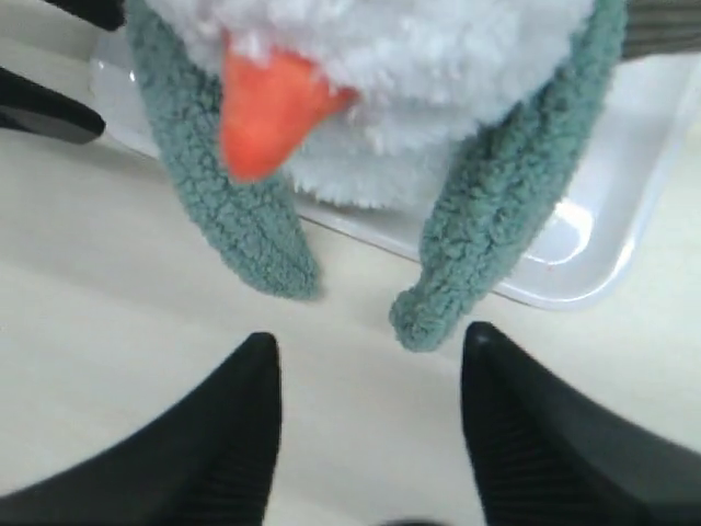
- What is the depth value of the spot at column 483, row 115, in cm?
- 12.1 cm
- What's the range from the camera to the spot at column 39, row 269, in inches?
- 10.9 in
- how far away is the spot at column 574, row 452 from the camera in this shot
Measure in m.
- 0.068 m
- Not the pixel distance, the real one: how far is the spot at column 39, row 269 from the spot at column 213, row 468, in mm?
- 248 mm
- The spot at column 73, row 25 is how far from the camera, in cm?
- 27.4 cm
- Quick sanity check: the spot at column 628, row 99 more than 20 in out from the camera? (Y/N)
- N
